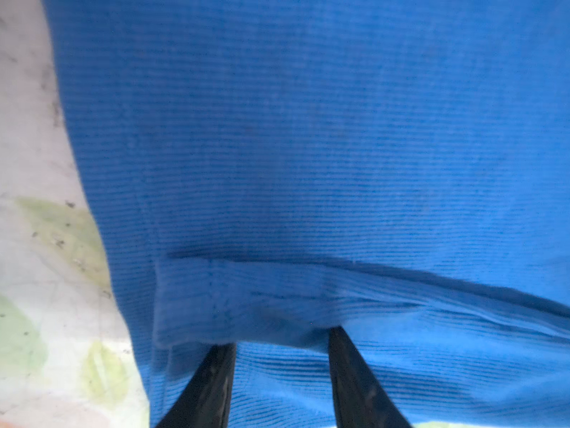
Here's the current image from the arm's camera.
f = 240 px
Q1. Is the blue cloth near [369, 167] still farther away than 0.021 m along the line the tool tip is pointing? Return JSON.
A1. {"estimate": false}

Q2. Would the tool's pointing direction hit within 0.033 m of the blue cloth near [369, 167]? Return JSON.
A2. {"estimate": false}

